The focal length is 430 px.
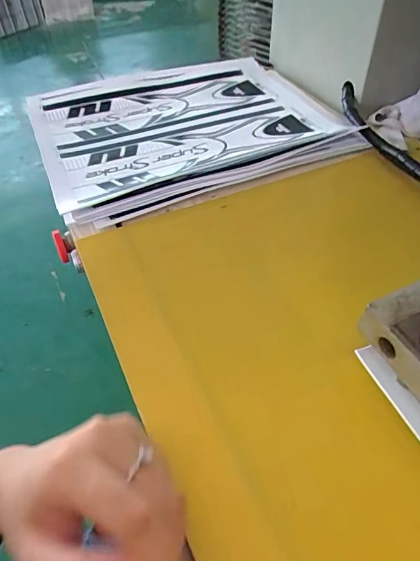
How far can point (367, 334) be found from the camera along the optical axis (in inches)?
10.03

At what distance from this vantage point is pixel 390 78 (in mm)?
533

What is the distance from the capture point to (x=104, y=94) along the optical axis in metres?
0.54

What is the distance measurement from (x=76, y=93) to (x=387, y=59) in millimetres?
387

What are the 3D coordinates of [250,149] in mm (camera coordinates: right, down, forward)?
(44, -143, 468)

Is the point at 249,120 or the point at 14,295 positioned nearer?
the point at 249,120

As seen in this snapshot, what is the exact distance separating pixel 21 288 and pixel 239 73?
3.710ft

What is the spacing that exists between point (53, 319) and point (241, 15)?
5.226ft

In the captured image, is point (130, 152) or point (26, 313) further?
point (26, 313)

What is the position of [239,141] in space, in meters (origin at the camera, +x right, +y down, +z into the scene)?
(0.033, -0.155, 0.482)

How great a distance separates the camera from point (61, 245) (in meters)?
0.51

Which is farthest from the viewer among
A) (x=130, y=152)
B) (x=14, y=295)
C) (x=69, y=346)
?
(x=14, y=295)

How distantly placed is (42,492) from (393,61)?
57.2 centimetres

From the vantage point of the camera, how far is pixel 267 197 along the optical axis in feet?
1.42

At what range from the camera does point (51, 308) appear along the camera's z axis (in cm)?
139.5

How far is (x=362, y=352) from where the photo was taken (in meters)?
0.28

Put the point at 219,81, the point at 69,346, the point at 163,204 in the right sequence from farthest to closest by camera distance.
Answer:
the point at 69,346 → the point at 219,81 → the point at 163,204

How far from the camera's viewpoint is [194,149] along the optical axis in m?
0.46

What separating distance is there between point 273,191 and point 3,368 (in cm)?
110.6

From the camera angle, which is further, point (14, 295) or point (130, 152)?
point (14, 295)

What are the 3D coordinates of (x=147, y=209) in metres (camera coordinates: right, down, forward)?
(-0.060, -0.068, 0.410)

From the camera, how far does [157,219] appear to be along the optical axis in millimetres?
406

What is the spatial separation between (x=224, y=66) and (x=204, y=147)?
226 millimetres
